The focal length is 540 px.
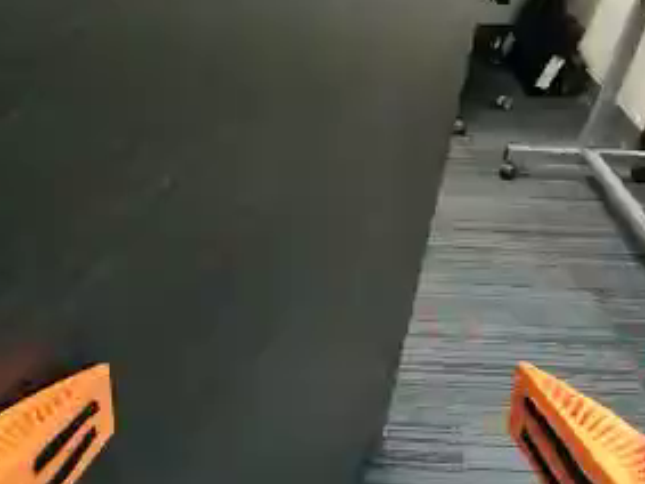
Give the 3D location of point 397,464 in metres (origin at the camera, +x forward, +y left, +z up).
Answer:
(1.115, -0.153, -0.459)

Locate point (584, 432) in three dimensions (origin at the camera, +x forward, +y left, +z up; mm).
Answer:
(140, -66, -48)

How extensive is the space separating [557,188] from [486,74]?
3.566ft

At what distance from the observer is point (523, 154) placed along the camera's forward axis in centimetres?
204.7

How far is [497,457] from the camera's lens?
1143mm

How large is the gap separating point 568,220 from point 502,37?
65.07 inches

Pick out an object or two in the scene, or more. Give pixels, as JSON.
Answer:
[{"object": "door", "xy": [23, 28]}]

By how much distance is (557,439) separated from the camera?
0.150 m

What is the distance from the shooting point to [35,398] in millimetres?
147

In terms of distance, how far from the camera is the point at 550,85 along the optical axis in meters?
2.717

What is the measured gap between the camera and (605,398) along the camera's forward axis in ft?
4.193

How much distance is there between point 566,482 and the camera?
0.477ft

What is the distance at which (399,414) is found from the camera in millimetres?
1210
